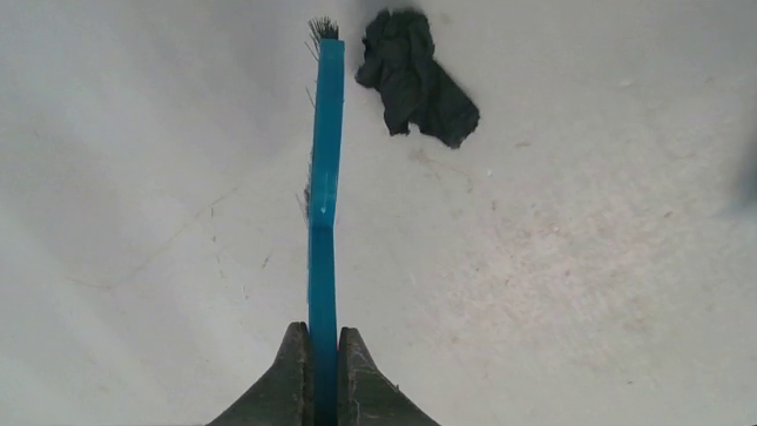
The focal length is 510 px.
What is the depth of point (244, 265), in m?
0.34
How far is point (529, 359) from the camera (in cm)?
33.7
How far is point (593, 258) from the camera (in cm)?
29.7
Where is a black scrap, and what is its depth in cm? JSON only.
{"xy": [424, 97], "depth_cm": 26.6}
